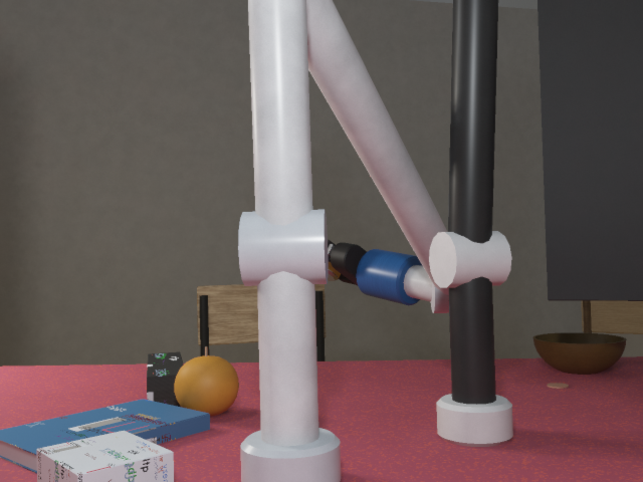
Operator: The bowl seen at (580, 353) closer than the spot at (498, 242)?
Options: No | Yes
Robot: No
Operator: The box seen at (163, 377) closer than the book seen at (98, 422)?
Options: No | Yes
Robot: No
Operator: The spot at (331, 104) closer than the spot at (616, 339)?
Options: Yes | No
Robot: Yes
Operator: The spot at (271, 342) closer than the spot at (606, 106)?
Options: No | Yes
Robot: Yes
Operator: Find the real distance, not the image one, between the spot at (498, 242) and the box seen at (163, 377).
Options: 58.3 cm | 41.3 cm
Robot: 41.3 cm
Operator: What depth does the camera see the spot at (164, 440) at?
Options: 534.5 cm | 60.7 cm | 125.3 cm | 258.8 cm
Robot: 60.7 cm
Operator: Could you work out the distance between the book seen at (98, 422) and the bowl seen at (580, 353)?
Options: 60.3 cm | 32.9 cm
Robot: 60.3 cm
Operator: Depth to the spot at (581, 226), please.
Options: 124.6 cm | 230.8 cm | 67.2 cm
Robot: 67.2 cm
